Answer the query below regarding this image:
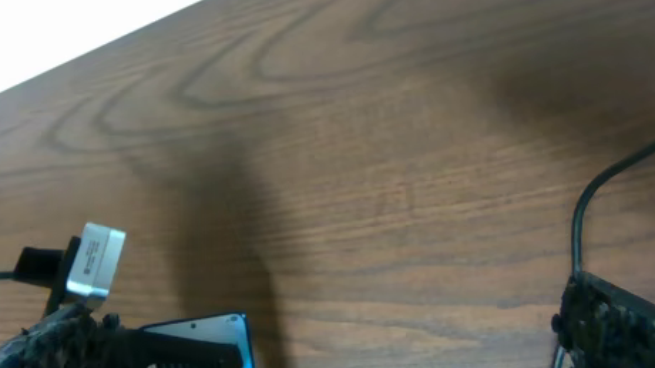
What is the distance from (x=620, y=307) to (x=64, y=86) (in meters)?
0.604

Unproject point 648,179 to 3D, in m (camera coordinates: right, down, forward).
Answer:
(0.184, -0.003, 0.271)

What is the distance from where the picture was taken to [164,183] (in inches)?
16.97

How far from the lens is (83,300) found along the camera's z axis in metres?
0.250

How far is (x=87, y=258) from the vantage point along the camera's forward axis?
25.4cm

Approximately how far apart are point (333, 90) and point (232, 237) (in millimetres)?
147

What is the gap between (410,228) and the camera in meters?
0.322

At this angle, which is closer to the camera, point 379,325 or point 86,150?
point 379,325

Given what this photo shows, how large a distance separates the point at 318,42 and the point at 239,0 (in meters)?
0.111

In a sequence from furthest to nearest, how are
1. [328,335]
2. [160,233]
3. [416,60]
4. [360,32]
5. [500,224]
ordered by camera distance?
[160,233], [360,32], [416,60], [328,335], [500,224]

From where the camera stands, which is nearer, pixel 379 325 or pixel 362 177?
pixel 379 325

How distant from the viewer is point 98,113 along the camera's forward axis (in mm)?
499

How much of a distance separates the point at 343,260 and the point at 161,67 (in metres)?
0.290

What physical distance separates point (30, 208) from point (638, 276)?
0.565 meters

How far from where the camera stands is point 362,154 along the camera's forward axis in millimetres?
351

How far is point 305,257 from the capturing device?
0.351 m

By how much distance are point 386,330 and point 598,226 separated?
0.144 m

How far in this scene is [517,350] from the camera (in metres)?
0.278

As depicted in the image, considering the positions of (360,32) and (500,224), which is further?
(360,32)

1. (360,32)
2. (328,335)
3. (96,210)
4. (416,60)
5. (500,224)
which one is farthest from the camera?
(96,210)

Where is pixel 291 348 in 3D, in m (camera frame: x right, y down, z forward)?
(-0.027, 0.118, 0.338)

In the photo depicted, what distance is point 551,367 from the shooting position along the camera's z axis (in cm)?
26.9

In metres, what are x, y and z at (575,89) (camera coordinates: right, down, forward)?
(0.159, -0.061, 0.298)
